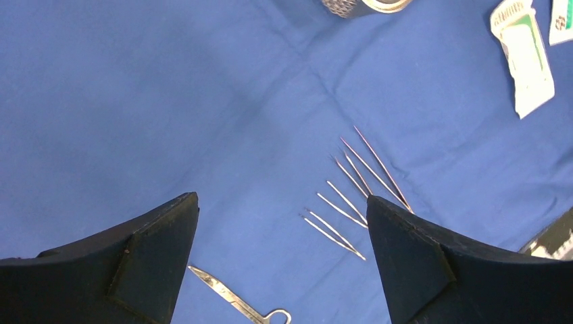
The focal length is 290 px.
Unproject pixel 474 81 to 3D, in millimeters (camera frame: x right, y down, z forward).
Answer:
(201, -88, 309)

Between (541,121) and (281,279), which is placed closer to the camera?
(281,279)

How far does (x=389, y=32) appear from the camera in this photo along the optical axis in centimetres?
27.4

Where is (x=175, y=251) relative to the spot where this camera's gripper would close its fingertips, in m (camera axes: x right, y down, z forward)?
(-0.043, 0.018, -0.031)

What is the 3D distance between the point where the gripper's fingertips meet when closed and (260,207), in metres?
0.14

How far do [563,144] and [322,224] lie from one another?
32.2 cm

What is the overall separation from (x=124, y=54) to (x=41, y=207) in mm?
146

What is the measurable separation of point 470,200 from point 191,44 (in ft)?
1.14

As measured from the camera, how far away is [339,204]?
1.008 ft

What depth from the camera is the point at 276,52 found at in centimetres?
25.6

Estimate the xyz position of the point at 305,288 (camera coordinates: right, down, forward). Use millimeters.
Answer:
(22, 139, 325)

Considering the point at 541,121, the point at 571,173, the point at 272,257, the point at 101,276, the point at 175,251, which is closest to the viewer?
the point at 101,276

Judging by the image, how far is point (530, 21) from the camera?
303mm

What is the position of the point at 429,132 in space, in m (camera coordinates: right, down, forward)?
(0.153, -0.034, 0.311)

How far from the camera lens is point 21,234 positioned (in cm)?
24.4

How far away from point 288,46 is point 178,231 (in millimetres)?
194

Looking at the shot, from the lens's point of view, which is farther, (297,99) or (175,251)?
(297,99)

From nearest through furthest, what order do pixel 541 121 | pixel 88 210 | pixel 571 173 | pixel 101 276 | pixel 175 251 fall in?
pixel 101 276 < pixel 175 251 < pixel 88 210 < pixel 541 121 < pixel 571 173

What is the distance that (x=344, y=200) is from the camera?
0.31 meters

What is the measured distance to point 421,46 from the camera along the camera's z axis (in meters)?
0.28

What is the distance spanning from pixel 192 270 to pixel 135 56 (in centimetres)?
20.1

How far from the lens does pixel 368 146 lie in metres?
0.30

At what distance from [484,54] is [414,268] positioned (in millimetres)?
307

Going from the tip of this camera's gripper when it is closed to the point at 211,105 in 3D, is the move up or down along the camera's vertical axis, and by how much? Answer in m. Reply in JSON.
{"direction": "up", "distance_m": 0.069}

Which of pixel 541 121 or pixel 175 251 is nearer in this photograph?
pixel 175 251

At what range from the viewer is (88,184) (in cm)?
24.7

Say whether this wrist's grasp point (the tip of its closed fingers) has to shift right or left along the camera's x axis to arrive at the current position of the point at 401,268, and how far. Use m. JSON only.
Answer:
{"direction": "right", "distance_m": 0.044}
